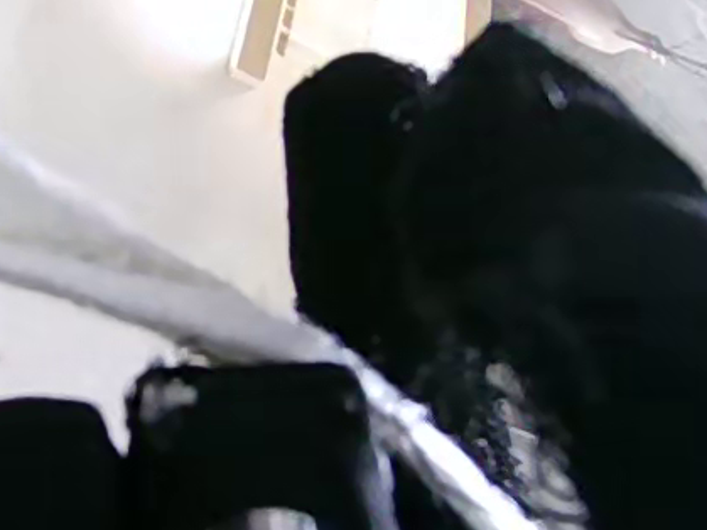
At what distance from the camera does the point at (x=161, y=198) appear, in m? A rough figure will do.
0.58 m.

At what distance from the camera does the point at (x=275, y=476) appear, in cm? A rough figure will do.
8 cm.

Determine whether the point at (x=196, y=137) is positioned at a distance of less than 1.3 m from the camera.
Yes.

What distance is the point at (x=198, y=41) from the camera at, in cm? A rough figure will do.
62 cm.

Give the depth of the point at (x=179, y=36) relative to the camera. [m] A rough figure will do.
0.61 m.

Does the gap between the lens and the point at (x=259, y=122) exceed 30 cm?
Yes.

